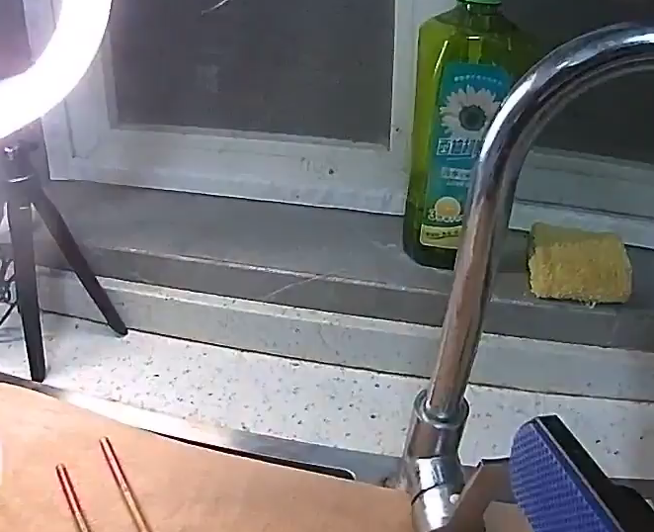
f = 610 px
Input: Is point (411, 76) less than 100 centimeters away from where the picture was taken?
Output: yep
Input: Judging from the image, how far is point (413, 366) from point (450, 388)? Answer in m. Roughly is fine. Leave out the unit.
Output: 0.18
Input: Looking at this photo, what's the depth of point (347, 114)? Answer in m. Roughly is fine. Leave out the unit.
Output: 0.58
